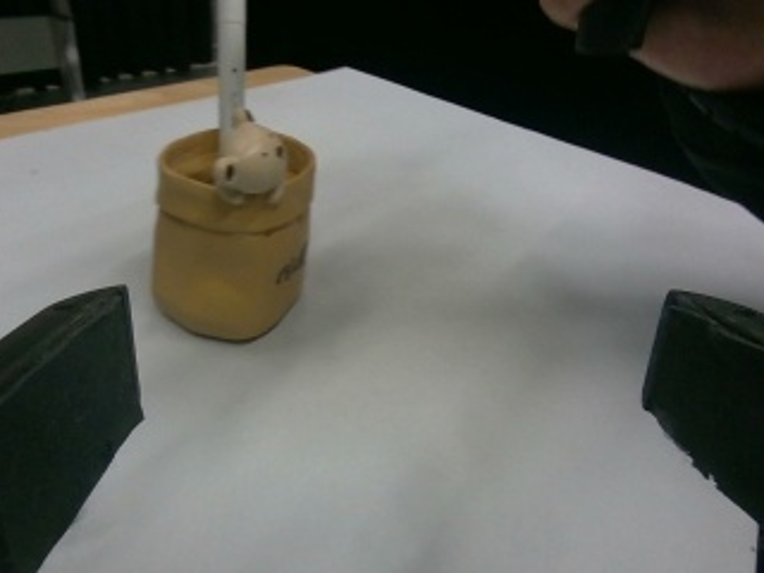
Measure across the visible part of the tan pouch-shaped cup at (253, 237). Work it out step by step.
True size ≈ 6.8 cm
Edge pixels: (157, 229), (307, 242)
Size in the image = √((307 - 157)² + (242 - 229)²) = 151 px
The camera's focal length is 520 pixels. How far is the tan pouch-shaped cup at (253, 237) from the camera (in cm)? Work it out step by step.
Depth = focal length · true size / size in the image = 520 · 6.8 / 151 = 23.4 cm
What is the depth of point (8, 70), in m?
1.547
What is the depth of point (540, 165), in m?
0.495
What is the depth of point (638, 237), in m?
0.405
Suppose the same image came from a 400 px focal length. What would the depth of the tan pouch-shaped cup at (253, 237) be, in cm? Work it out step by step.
Depth = focal length · true size / size in the image = 400 · 6.8 / 151 = 18.0 cm
